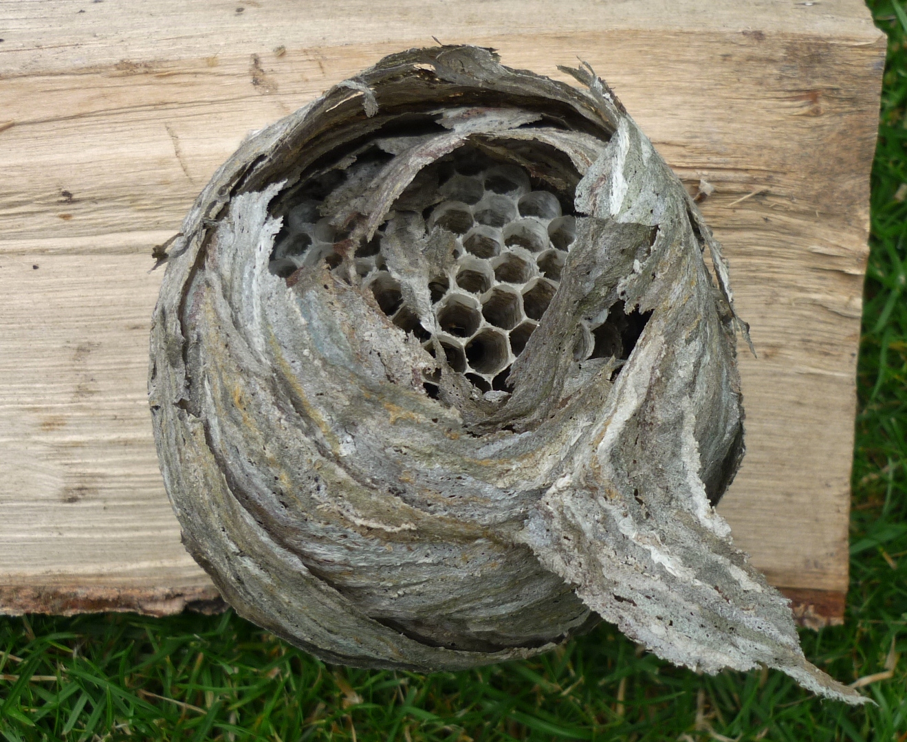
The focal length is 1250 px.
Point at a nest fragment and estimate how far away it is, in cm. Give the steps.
Location: (459, 384)
Edges: (252, 139), (845, 699)
Size in the image = √((845 − 252)² + (699 − 139)²) = 816 px
Physical size ≈ 12.0 cm
Depth = focal length × physical size ÷ size in the image = 1250 × 12.0 ÷ 816 = 18.4 cm
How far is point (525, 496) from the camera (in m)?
0.177
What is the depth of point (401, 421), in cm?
17.9
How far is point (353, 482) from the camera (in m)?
0.179
